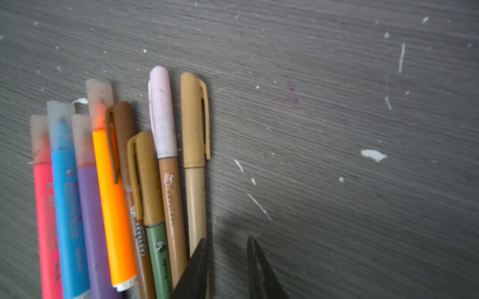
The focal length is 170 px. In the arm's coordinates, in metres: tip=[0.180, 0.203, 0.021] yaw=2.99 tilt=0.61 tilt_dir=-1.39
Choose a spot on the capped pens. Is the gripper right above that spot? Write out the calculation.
Capped pens: at (111, 196)
Where the gripper would land: (232, 237)
Error right in the picture ≈ -0.077 m
Error up in the picture ≈ 0.025 m
Picture right, in the arm's axes = (cos(yaw), sin(yaw)) = (cos(2.99), sin(2.99)) = (-0.989, 0.151)
Picture up, in the arm's axes = (-sin(yaw), cos(yaw)) = (-0.151, -0.989)
Move = error right · picture right + error up · picture up = -0.077 · (-0.989, 0.151) + 0.025 · (-0.151, -0.989) = (0.072, -0.036) m
Goal = tip + move = (0.180, 0.203) + (0.072, -0.036) = (0.252, 0.167) m
Distance to move = √(0.072² + (-0.036)²) = 0.080 m
Lined up (within 0.02 m)? 0.080 ≥ 0.02, so no
